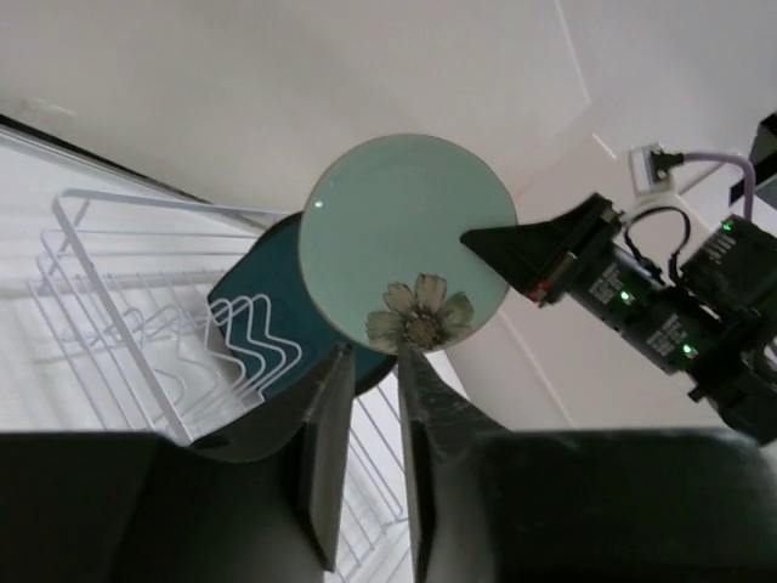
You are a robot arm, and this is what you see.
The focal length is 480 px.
Operator: is the pale green plate near <390, 273> more than 30 cm across
Answer in JSON.
Robot: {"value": false}
Operator: In terms of the image's left and right, which way does the rack near <130, 266> go to reach the pale green plate near <390, 273>? Answer in JSON.
Robot: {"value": "right"}
